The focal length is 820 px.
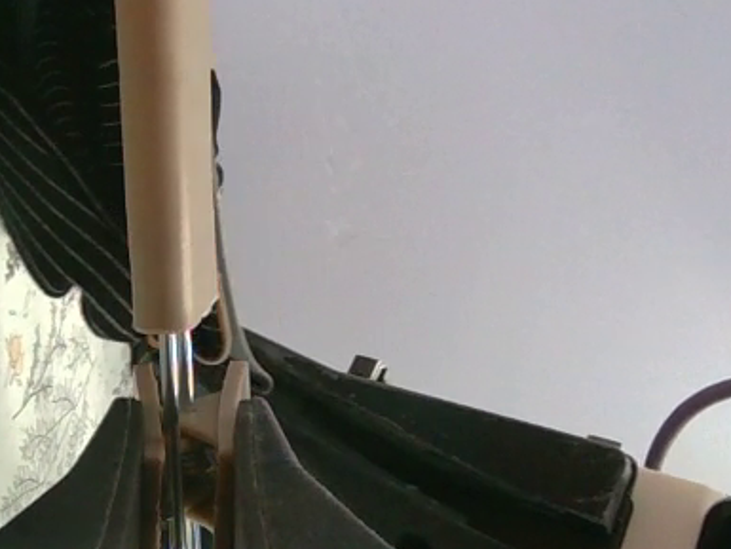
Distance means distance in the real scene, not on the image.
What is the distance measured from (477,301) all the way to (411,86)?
0.807ft

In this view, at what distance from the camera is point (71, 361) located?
14.22 inches

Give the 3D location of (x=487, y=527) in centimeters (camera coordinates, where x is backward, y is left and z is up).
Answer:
(-22.2, -3.1, -6.6)

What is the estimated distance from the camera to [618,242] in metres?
0.93

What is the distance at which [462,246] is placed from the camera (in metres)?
0.91

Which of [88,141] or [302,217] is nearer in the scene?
[88,141]

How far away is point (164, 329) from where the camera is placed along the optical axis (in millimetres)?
122

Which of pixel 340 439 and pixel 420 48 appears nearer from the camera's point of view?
pixel 340 439

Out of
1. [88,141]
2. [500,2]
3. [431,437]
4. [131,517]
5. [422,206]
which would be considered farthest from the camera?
[422,206]

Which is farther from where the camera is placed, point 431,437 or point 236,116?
point 236,116

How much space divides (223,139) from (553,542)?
680 millimetres

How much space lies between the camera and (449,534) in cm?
21.6

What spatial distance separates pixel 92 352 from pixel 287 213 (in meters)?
0.49

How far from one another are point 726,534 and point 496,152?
0.68 metres

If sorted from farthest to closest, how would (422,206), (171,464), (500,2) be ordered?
(422,206) > (500,2) > (171,464)

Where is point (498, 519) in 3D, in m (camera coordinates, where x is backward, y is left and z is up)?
(-0.223, -0.034, -0.064)

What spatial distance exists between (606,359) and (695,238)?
158 millimetres

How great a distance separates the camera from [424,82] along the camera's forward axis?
849 millimetres

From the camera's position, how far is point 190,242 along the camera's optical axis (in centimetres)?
12.1

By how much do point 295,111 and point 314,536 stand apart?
0.79 m

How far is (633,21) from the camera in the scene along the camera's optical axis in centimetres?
85.2

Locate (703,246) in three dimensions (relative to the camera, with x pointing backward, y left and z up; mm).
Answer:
(-937, -344, 28)

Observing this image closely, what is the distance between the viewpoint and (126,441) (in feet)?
0.36
